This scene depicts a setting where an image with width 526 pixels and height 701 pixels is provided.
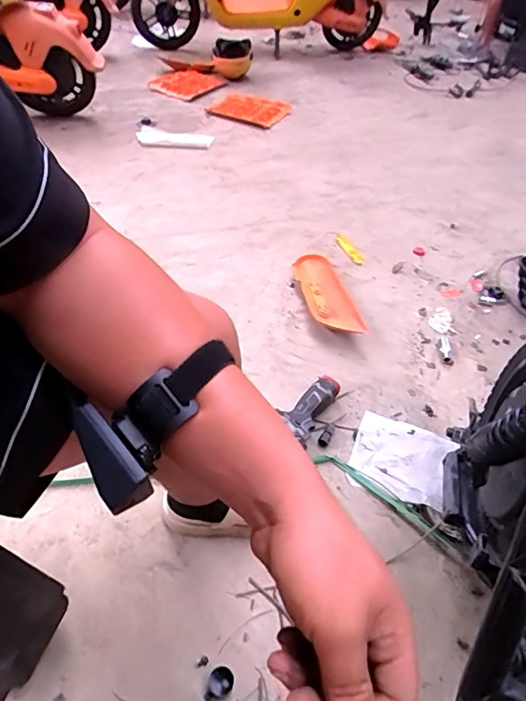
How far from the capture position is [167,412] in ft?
0.916

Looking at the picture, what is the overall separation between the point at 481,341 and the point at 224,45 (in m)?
1.985

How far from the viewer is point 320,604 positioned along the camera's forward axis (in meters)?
0.232

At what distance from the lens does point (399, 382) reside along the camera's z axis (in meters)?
1.102

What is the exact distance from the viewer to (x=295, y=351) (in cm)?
116.4

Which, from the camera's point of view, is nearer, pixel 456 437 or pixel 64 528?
pixel 456 437

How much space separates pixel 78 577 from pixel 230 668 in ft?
0.956

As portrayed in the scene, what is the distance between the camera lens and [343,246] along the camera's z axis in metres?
1.498

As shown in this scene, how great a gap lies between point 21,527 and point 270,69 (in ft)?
8.063

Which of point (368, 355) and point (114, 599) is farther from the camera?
point (368, 355)

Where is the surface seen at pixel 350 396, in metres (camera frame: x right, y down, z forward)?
(0.204, 0.107, 1.064)

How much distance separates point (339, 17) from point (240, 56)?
0.593m

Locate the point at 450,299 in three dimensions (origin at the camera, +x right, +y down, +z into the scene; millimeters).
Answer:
(555, -151, 1360)

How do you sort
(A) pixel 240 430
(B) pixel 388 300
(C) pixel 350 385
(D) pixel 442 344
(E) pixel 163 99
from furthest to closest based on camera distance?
(E) pixel 163 99 → (B) pixel 388 300 → (D) pixel 442 344 → (C) pixel 350 385 → (A) pixel 240 430

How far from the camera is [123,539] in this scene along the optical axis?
79.7 cm

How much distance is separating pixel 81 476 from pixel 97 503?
0.071 metres

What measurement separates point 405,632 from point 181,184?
1786mm

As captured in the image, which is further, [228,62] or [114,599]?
[228,62]

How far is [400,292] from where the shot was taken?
1345 mm

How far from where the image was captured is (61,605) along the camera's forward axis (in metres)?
0.666

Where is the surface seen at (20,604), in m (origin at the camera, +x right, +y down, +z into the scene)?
(-0.302, 0.317, 0.571)

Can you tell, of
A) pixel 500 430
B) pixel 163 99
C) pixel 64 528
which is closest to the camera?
pixel 500 430

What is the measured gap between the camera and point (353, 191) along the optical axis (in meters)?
1.698
